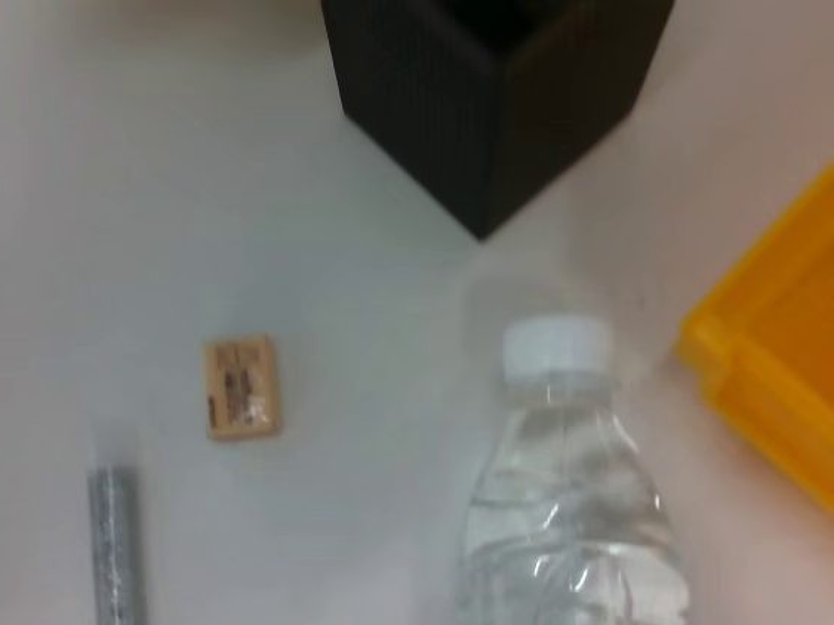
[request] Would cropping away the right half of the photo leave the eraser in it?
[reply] yes
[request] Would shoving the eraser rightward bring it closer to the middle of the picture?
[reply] yes
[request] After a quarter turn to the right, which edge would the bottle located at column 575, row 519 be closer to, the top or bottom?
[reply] bottom
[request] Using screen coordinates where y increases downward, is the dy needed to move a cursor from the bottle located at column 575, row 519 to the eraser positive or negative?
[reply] negative
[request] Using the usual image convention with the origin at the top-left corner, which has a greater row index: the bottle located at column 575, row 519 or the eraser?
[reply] the bottle
